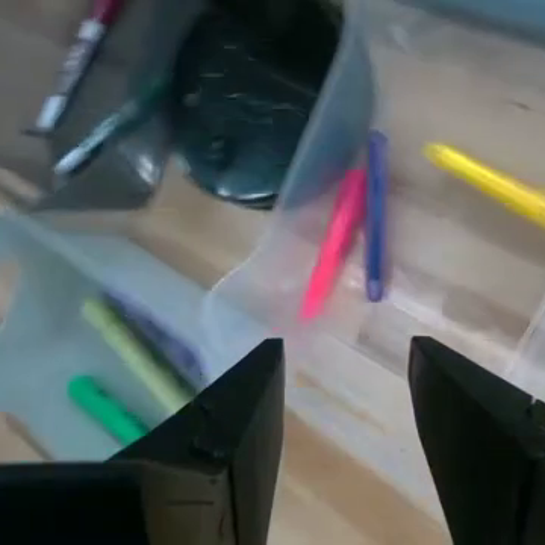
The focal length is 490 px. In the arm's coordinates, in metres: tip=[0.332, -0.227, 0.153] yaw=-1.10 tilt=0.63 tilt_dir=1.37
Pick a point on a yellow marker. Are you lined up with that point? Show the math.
Yellow marker: at (533, 203)
Where the gripper would land if lowered straight down: (480, 314)
Error right in the picture ~ 0.025 m
Error up in the picture ~ 0.052 m
Picture right, in the arm's axes = (cos(yaw), sin(yaw)) = (cos(-1.10), sin(-1.10)) = (0.454, -0.891)
Picture up, in the arm's axes = (-sin(yaw), cos(yaw)) = (0.891, 0.454)
Move = error right * picture right + error up * picture up = 0.025 * (0.454, -0.891) + 0.052 * (0.891, 0.454) = (0.058, 0.001) m
New position = tip + move = (0.332, -0.227) + (0.058, 0.001) = (0.390, -0.226) m
Length of the move = sqrt(0.058**2 + 0.001**2) = 0.058 m
Lined up (within 0.02 m)? 0.058 >= 0.02, so no
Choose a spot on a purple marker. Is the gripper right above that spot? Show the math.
Purple marker: at (376, 226)
Where the gripper would land if lowered straight down: (480, 314)
Error right in the picture ~ -0.049 m
Error up in the picture ~ 0.044 m
Picture right, in the arm's axes = (cos(yaw), sin(yaw)) = (cos(-1.10), sin(-1.10)) = (0.454, -0.891)
Picture up, in the arm's axes = (-sin(yaw), cos(yaw)) = (0.891, 0.454)
Move = error right * picture right + error up * picture up = -0.049 * (0.454, -0.891) + 0.044 * (0.891, 0.454) = (0.017, 0.064) m
New position = tip + move = (0.332, -0.227) + (0.017, 0.064) = (0.349, -0.163) m
Length of the move = sqrt(0.017**2 + 0.064**2) = 0.066 m
Lined up (within 0.02 m)? 0.066 >= 0.02, so no
